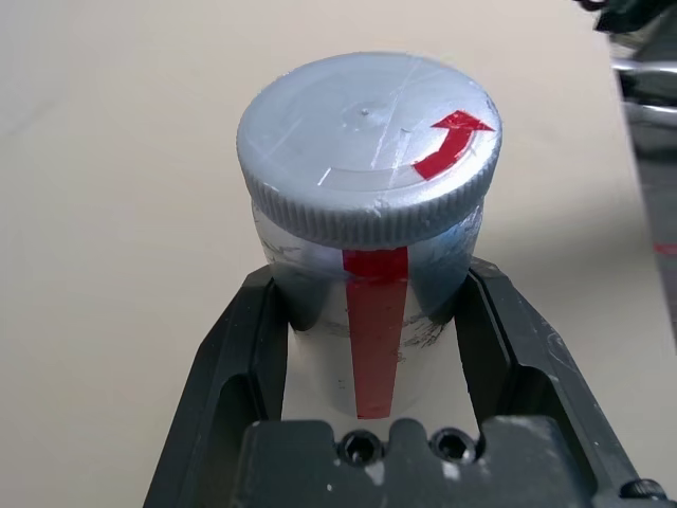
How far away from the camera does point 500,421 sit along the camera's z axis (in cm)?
6.4

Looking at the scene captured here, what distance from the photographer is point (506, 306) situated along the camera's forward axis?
9.3cm

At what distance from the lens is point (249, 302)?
0.097 metres

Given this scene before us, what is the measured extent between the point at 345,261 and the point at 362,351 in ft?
0.112

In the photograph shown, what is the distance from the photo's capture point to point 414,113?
0.264 feet

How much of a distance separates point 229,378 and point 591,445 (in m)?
0.062

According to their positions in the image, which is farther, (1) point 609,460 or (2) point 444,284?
(2) point 444,284

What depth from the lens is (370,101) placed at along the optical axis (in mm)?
83

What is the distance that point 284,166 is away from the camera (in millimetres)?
73

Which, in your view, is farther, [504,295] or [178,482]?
[504,295]

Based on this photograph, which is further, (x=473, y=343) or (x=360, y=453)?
(x=473, y=343)

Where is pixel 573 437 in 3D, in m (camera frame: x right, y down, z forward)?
(0.037, 0.029, 0.067)

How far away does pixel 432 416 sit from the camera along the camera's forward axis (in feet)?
0.798

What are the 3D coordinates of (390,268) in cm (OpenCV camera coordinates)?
(1.0, 0.2, 7.9)

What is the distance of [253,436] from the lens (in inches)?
2.50
